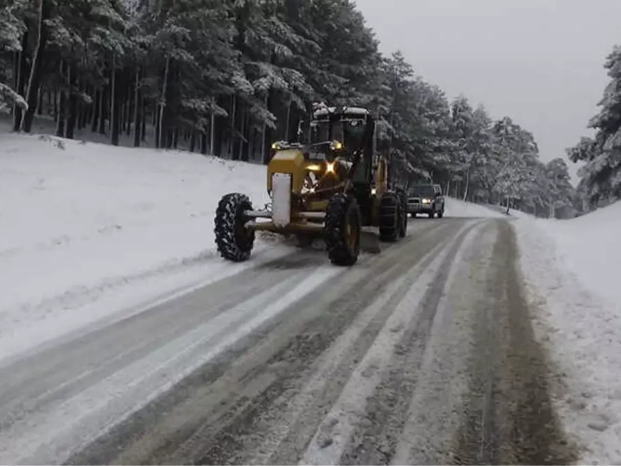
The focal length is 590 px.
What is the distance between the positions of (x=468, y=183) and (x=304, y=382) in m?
75.2

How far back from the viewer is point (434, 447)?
360cm

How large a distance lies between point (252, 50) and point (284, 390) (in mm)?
33646

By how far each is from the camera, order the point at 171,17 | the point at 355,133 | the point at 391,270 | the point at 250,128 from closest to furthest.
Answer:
the point at 391,270
the point at 355,133
the point at 171,17
the point at 250,128

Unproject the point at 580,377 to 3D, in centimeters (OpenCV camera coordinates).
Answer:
(216, 116, 486)

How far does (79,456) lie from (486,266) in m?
8.73

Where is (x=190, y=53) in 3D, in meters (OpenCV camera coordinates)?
(-6.52, -9.77, 31.88)

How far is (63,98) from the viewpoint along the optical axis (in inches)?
1435

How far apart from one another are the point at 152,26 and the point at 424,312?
104 ft

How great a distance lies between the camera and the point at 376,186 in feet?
47.2

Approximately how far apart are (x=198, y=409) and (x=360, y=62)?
40218 millimetres

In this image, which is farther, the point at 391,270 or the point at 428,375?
the point at 391,270

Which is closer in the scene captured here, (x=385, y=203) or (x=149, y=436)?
(x=149, y=436)

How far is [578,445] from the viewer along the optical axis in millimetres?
3681

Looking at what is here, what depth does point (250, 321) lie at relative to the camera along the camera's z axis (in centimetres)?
635

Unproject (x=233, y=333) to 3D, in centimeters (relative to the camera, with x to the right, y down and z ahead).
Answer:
(-77, 100, 586)

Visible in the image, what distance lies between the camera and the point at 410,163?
52.8 metres

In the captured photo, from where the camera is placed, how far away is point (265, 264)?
10.2 meters

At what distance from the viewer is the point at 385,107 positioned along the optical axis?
43458 millimetres

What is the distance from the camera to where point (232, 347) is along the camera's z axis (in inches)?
214

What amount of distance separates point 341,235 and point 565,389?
5416 mm

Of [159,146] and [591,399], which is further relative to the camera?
[159,146]

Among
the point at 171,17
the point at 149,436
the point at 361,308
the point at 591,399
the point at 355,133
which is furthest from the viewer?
the point at 171,17
